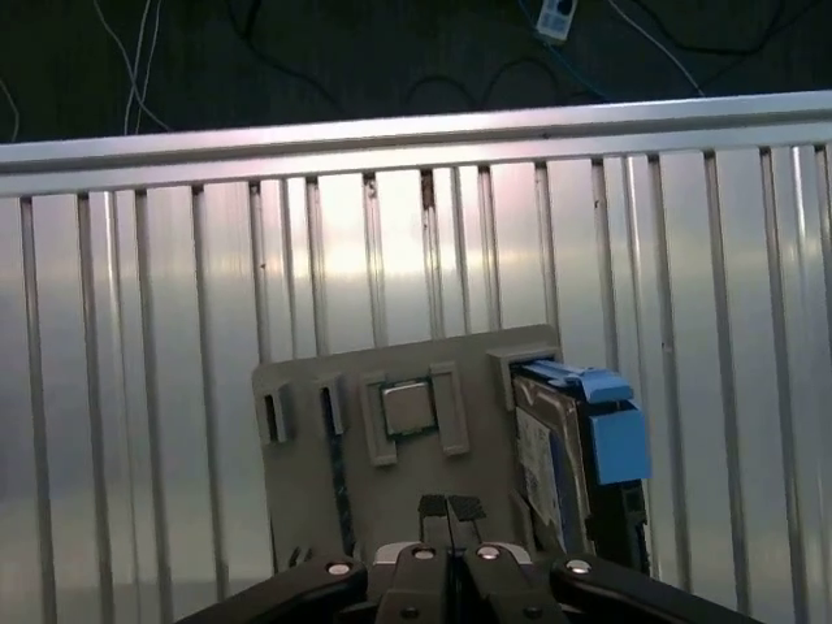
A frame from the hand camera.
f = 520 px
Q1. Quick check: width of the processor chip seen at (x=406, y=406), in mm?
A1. roughly 33 mm

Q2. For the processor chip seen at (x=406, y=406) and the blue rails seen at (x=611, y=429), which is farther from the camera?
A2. the processor chip

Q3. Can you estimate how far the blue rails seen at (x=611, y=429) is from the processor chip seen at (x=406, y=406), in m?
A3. roughly 0.163 m

